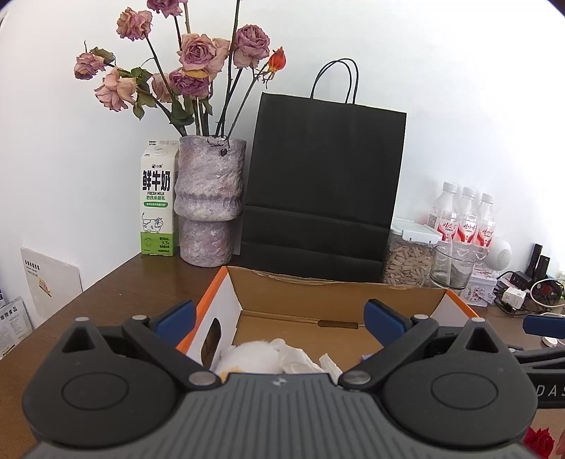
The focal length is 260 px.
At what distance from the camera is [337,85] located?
1.553ft

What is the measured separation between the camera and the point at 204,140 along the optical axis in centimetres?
40.8

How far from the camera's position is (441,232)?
478mm

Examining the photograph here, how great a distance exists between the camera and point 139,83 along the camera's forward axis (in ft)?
1.22

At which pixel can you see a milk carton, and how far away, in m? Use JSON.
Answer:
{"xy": [157, 201], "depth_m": 0.478}

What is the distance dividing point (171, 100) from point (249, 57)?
0.18 m

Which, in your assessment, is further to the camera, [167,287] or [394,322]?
[167,287]

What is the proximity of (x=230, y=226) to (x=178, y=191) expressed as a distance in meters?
0.12

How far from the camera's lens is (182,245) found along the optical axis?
0.50 meters

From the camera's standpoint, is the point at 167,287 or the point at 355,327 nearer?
the point at 355,327

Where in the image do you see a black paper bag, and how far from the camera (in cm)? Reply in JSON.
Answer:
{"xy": [323, 184], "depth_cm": 43.1}

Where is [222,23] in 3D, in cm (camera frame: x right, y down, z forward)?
(-13.4, -49.0, 44.9)

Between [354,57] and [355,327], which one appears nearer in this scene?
[355,327]

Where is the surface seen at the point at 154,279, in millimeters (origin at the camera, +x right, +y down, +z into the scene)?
(-218, 75, 415)

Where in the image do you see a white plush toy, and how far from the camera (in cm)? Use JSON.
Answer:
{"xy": [247, 358], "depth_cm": 20.9}

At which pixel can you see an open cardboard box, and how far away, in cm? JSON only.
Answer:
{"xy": [328, 295], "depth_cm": 34.1}

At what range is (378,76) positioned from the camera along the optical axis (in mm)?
461

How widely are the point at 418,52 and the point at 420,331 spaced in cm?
62.8

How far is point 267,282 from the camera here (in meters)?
0.34

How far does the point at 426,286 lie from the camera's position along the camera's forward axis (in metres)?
0.44

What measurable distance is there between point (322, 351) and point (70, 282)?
0.87 metres
